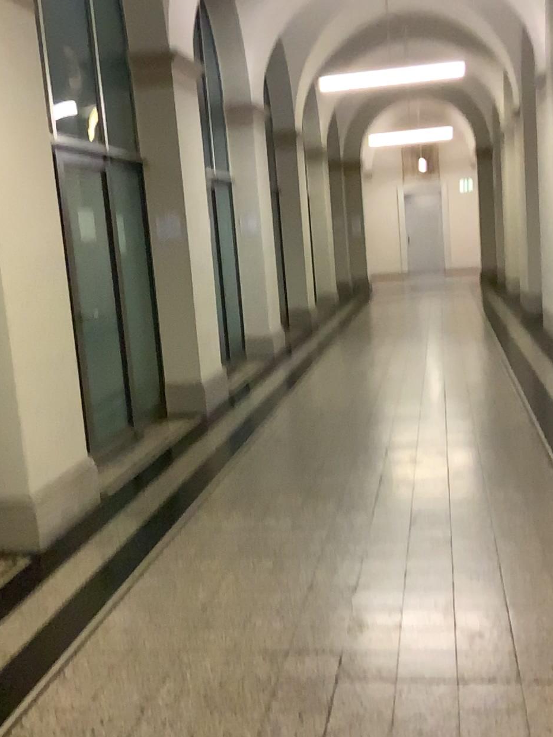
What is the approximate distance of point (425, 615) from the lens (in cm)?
361

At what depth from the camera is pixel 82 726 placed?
2988mm

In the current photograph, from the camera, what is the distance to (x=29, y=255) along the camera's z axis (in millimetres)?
4955

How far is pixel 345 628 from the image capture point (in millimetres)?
3547

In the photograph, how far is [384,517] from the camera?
15.6 ft

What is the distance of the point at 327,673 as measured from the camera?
10.5ft

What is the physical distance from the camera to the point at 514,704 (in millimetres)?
2904

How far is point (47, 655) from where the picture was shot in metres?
3.53

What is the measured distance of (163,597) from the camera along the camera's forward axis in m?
3.99
